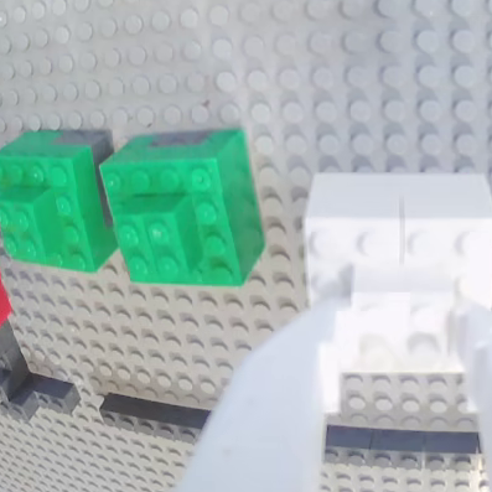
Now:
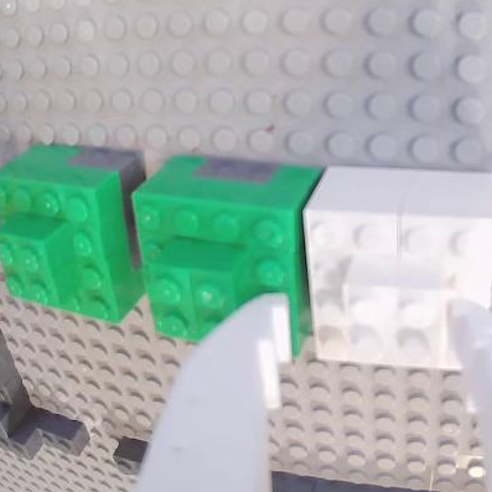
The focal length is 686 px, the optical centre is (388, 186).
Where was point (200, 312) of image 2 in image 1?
[155, 250]
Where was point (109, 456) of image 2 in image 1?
[97, 414]
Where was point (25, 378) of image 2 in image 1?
[23, 346]
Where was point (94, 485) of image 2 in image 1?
[87, 446]
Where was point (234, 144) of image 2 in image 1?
[180, 118]
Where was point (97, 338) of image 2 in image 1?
[81, 299]
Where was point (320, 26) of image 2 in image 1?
[239, 18]
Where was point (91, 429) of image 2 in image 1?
[80, 389]
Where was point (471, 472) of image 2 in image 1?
[407, 407]
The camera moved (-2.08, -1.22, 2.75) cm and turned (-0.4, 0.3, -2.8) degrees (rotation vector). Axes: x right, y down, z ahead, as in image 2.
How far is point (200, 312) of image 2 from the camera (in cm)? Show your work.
Same point in image 1: (155, 250)
Lens distortion: too large to triangulate
Depth by eye ≈ 11.9 cm
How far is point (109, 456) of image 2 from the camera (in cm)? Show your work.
Same point in image 1: (97, 414)
Lens distortion: too large to triangulate
Depth by eye ≈ 19.3 cm
